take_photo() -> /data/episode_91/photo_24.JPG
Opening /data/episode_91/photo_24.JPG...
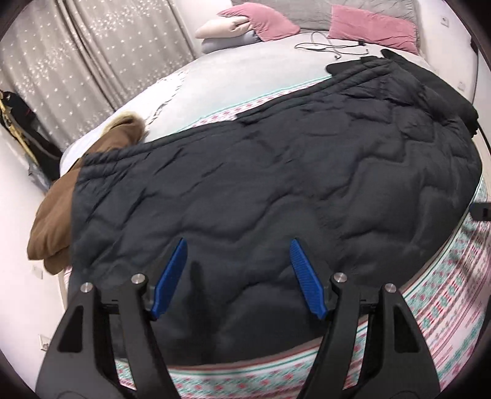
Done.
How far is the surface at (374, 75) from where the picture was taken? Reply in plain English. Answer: 21.1 cm.
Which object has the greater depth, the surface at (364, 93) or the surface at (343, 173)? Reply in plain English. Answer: The surface at (364, 93), it's more distant.
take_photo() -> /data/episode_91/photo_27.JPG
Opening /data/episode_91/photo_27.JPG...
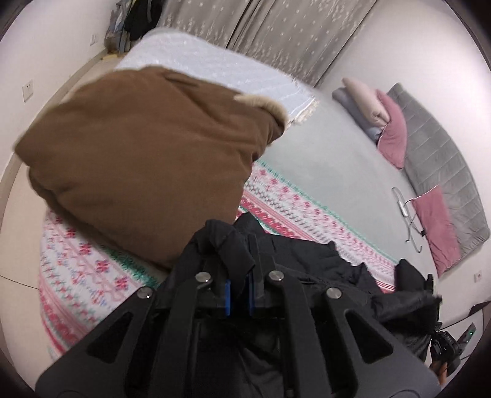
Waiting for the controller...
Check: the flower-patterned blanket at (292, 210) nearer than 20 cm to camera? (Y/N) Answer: N
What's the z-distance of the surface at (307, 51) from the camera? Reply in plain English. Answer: Around 163.9 cm.
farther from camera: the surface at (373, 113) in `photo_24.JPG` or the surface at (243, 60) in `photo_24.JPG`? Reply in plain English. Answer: I'd go with the surface at (243, 60) in `photo_24.JPG`.
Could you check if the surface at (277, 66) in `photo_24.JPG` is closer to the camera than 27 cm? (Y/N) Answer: N
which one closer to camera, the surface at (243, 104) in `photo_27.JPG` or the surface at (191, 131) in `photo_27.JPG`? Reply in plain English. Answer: the surface at (191, 131) in `photo_27.JPG`
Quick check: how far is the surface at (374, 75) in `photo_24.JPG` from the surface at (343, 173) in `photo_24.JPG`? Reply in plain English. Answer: 23.1 cm
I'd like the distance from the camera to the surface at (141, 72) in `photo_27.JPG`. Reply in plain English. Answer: 22.8 cm, roughly.
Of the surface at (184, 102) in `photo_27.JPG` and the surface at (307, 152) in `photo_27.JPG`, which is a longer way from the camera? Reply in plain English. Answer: I'd go with the surface at (307, 152) in `photo_27.JPG`.
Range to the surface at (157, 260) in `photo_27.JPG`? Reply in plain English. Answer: Its depth is about 14.9 cm.
